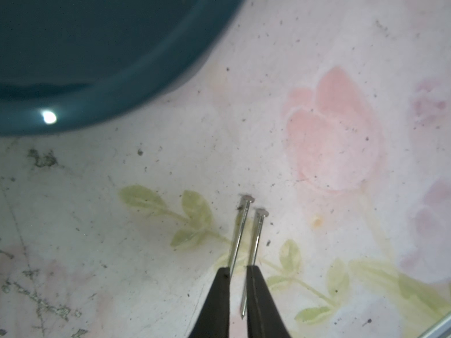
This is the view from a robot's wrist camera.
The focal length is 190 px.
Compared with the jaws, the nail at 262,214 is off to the right.
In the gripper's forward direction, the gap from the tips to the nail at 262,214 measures 1 in.
